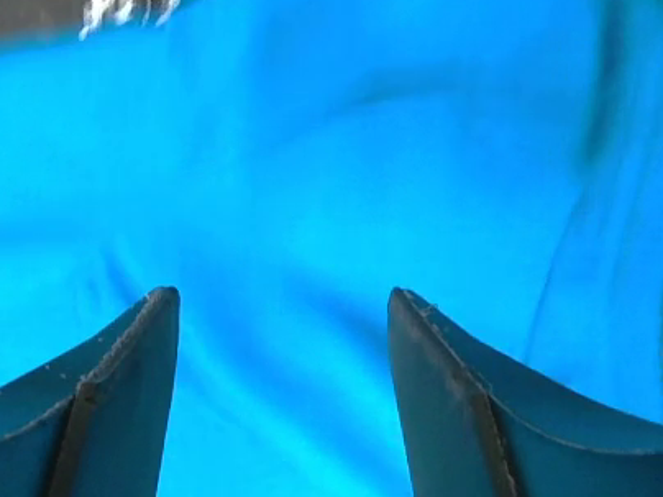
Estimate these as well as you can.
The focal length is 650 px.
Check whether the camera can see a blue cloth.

Yes

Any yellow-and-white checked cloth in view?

No

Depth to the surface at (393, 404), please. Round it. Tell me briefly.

24 centimetres.

